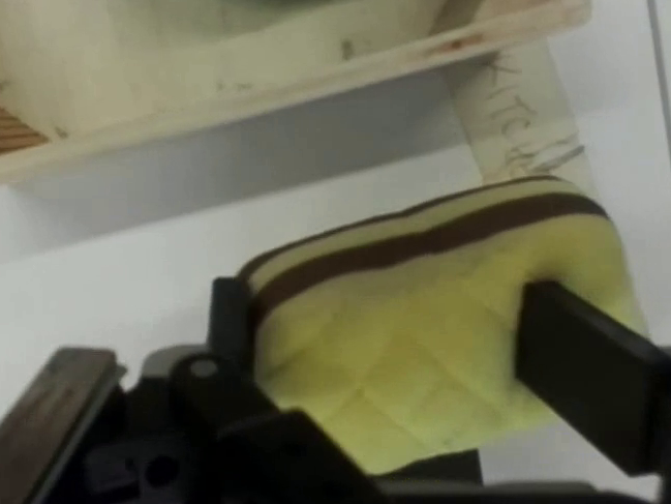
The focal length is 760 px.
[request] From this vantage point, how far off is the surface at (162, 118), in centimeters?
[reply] 13.2
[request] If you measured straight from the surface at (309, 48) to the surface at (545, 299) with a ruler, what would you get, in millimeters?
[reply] 82
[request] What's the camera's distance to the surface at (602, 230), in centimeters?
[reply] 15.9
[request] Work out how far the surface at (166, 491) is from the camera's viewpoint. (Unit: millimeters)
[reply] 117
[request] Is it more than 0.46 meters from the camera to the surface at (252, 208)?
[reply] No
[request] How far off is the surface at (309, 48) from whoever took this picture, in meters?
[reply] 0.187
